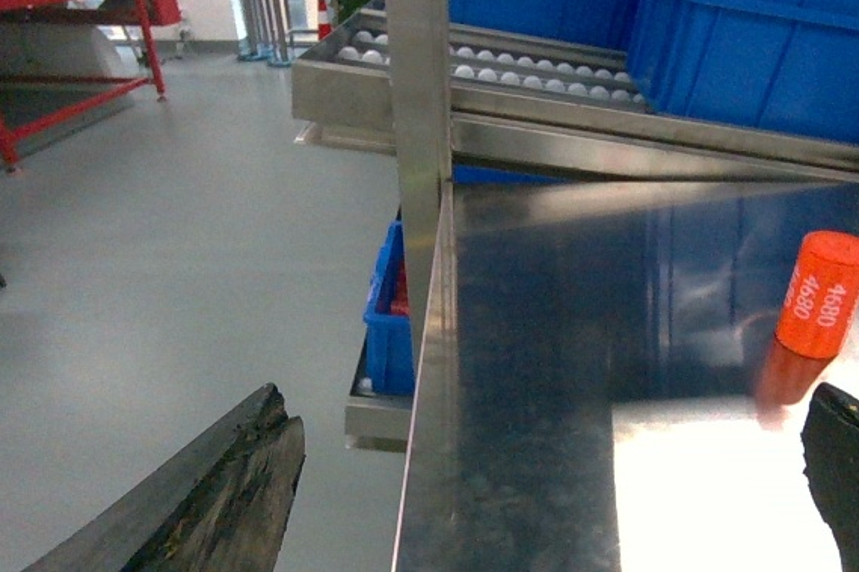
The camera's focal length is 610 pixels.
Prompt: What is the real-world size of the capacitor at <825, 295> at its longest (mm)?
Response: About 94 mm

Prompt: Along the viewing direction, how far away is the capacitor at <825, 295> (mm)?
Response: About 421 mm

